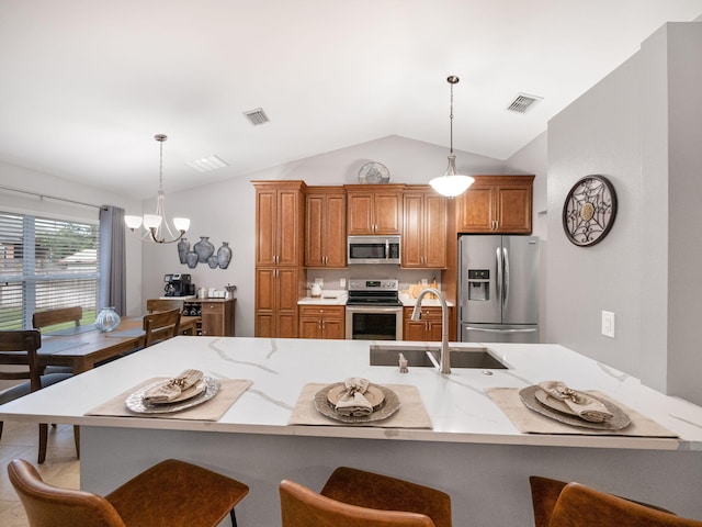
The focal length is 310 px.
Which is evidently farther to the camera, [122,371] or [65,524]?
[122,371]

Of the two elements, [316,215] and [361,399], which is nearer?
[361,399]

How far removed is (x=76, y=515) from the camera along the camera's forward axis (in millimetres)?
671

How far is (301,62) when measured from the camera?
2.45m

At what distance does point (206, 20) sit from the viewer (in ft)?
6.19

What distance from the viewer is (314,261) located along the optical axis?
4.16 meters

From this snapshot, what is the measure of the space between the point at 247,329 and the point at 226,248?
4.11ft

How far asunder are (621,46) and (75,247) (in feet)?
18.3

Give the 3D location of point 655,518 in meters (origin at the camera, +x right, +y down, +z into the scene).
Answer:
(0.63, 0.53, 0.64)

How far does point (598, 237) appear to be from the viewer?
153 centimetres

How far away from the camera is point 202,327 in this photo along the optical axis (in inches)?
166

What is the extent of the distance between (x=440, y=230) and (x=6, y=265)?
4668 mm

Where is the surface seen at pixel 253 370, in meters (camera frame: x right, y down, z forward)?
(-0.45, 0.49, 1.42)

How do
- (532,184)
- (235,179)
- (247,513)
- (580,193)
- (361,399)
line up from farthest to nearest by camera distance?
1. (235,179)
2. (532,184)
3. (580,193)
4. (247,513)
5. (361,399)

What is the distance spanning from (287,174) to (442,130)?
7.33 ft

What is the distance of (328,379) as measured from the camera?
133 centimetres

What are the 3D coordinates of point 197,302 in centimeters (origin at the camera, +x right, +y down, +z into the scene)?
(-212, 54, 426)

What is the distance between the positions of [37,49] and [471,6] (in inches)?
106

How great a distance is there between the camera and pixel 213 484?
104 centimetres

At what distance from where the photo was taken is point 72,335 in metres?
2.60

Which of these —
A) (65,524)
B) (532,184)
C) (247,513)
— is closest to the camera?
(65,524)

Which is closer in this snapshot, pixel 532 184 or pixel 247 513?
pixel 247 513

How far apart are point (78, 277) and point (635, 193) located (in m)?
5.21
